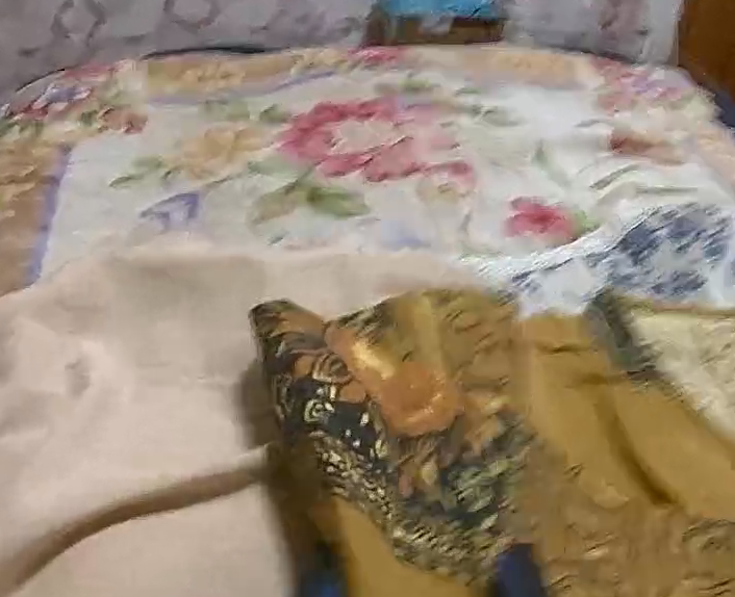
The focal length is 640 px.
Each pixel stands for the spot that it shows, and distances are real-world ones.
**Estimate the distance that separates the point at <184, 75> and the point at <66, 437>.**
1062 mm.

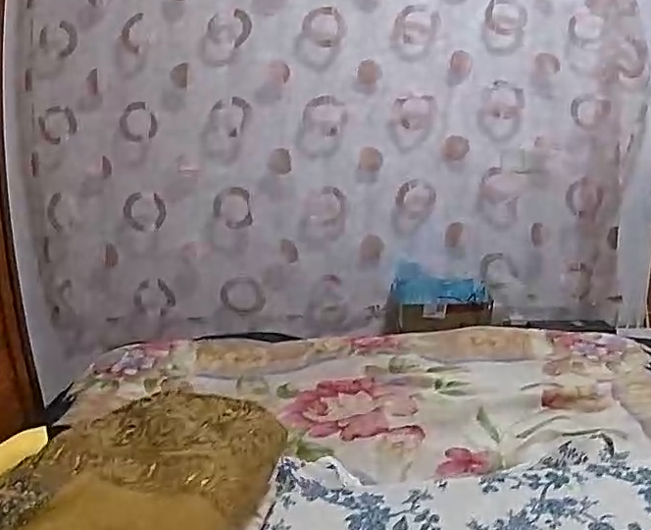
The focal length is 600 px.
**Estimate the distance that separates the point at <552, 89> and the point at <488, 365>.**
1208 mm.

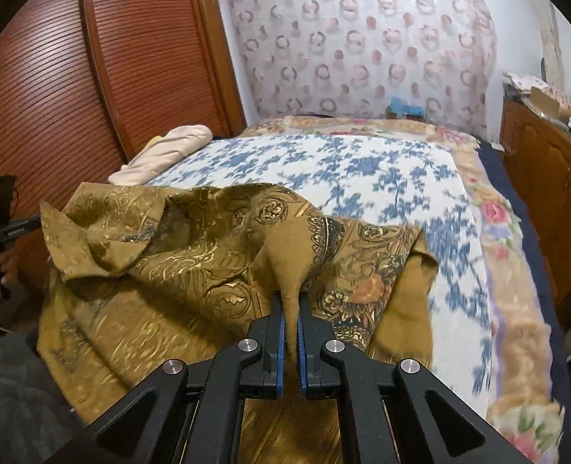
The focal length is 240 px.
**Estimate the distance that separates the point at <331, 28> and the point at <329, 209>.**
2069 mm.

